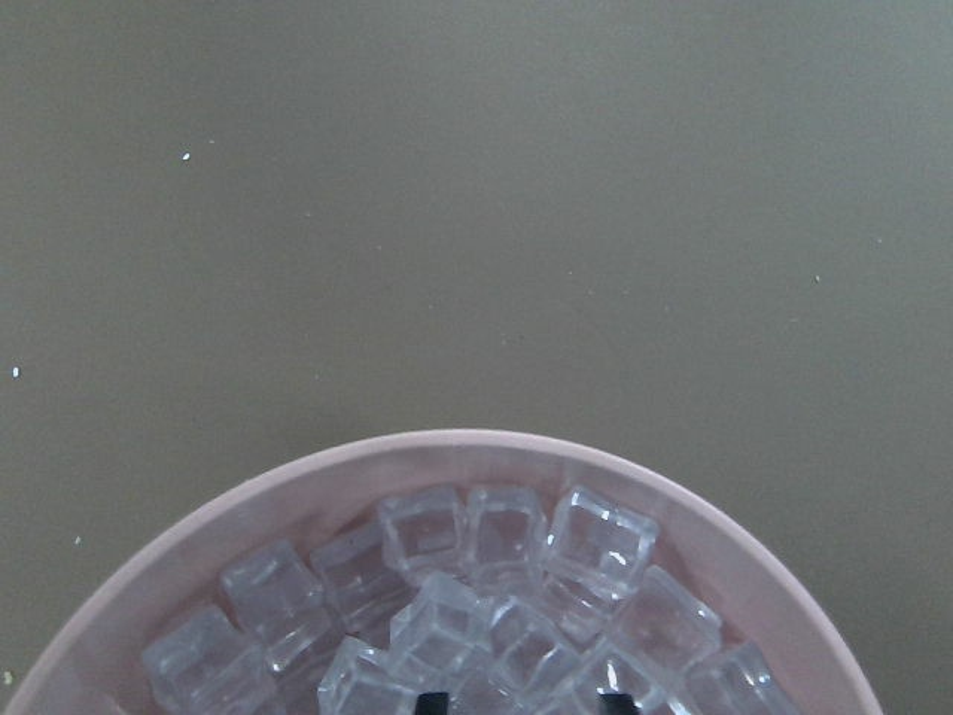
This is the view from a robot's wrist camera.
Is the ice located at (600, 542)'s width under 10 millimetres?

No

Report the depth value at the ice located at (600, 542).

The camera is 181 millimetres from the ice located at (600, 542).

